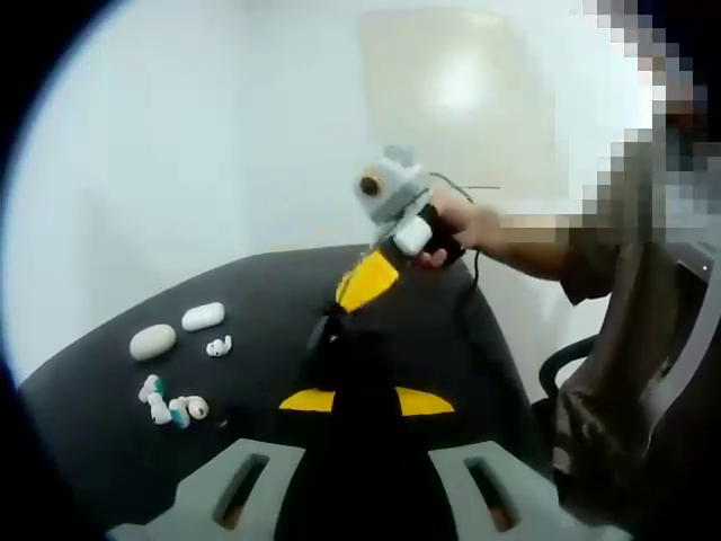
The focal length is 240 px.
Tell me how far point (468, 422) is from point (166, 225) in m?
0.751

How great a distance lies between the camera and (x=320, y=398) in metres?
0.094

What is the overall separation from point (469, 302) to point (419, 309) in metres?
0.055

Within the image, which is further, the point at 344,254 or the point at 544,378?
the point at 344,254

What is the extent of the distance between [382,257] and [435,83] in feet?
2.304

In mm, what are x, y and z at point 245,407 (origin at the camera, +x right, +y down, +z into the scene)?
(-76, 80, 119)

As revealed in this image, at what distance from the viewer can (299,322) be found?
0.773 feet

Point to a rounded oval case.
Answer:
(152,342)

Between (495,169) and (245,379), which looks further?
(495,169)

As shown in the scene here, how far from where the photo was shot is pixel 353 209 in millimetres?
725

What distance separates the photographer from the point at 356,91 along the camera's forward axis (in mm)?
587

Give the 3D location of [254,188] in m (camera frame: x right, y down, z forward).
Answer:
(-0.415, -0.329, 0.764)

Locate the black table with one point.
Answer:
[103,400]

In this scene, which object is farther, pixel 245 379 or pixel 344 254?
pixel 344 254

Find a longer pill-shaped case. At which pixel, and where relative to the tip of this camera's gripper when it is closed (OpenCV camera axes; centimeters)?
(203,317), offset (-19.3, -0.4, 11.0)

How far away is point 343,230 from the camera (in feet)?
2.479

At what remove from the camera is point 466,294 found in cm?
26.2

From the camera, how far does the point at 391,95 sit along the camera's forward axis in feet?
1.873

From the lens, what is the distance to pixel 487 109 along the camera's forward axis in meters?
0.516

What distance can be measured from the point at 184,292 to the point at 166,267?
0.177 meters
